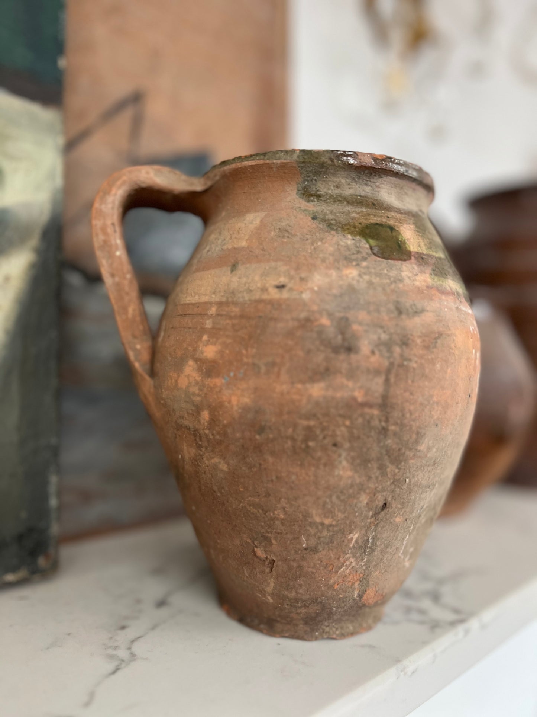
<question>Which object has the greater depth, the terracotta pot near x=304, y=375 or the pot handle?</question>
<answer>The pot handle.</answer>
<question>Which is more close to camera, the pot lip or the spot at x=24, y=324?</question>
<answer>The pot lip.</answer>
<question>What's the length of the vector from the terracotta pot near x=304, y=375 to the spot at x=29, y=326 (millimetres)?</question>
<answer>About 191 millimeters.</answer>
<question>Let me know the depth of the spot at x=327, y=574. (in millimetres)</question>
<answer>About 398 millimeters.</answer>
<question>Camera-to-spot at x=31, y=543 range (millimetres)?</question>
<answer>About 469 millimeters.</answer>
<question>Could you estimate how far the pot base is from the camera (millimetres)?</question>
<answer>About 412 millimeters.</answer>
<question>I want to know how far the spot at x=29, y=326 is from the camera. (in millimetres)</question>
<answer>About 470 millimeters.</answer>
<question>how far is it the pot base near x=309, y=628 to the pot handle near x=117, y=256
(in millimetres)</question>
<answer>About 224 millimeters.</answer>
